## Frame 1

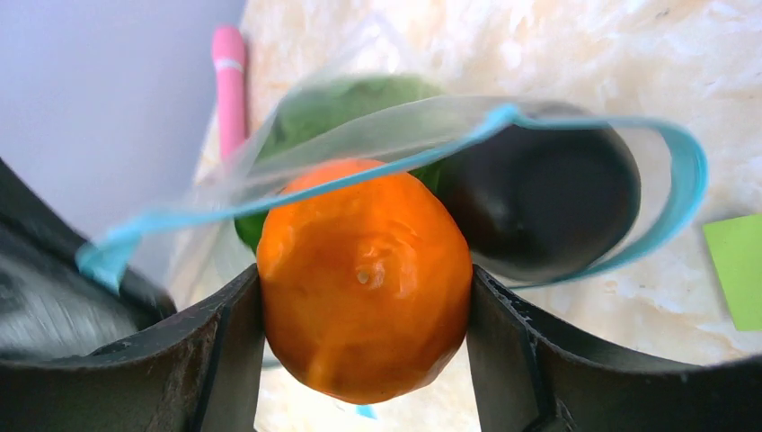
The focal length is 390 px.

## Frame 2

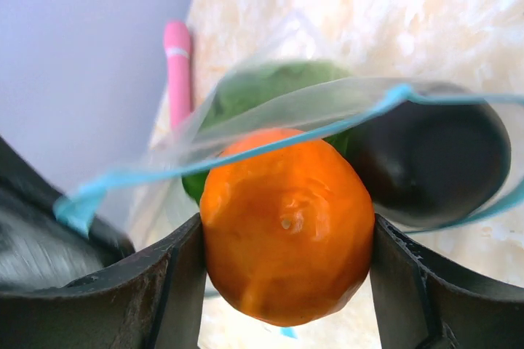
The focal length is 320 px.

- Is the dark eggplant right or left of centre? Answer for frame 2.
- Right.
